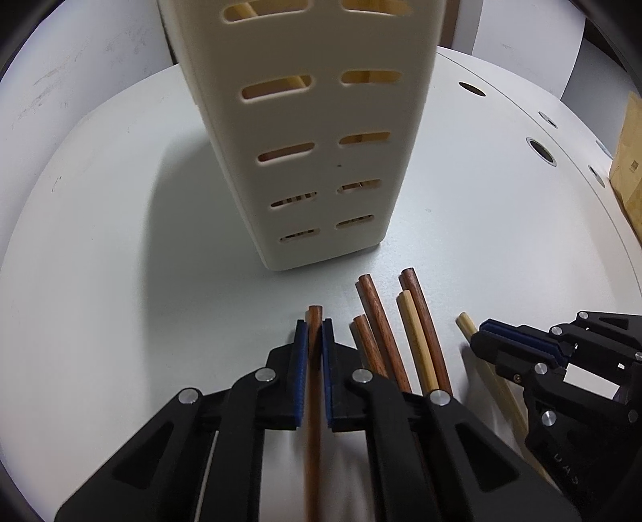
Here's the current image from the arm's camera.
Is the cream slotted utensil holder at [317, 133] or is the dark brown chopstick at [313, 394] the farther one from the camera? dark brown chopstick
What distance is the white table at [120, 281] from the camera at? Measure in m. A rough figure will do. 0.14
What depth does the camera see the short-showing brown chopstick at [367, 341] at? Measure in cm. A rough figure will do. 12
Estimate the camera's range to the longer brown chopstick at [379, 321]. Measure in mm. 128
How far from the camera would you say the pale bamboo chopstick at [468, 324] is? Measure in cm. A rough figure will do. 12
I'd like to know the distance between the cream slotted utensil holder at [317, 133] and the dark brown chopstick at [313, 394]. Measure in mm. 112
